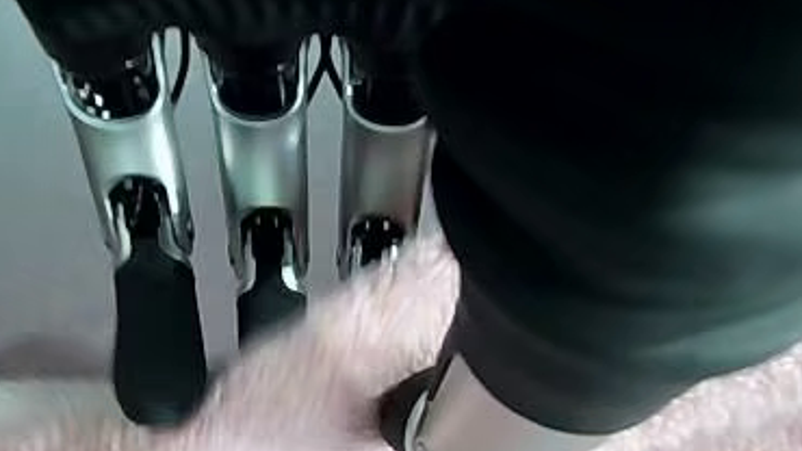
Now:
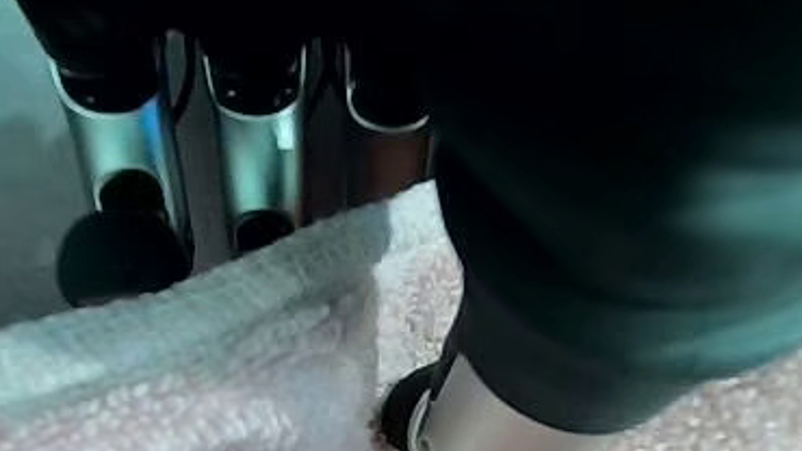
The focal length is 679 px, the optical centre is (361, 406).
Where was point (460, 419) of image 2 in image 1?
moved
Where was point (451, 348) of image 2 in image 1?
on the gripper
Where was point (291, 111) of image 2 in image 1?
moved
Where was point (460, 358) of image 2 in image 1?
on the gripper
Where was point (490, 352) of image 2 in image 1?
on the gripper
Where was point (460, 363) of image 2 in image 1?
on the gripper
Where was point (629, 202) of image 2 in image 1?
on the gripper
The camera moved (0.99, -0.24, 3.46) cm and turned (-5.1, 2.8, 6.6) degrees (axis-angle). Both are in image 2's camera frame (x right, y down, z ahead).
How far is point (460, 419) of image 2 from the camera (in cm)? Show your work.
Match in image 1: it moved, so can't triangulate
Estimated depth ≈ 8.4 cm
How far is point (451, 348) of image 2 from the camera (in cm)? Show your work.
Match in image 1: it moves with the camera, so can't triangulate
Estimated depth ≈ 8.3 cm
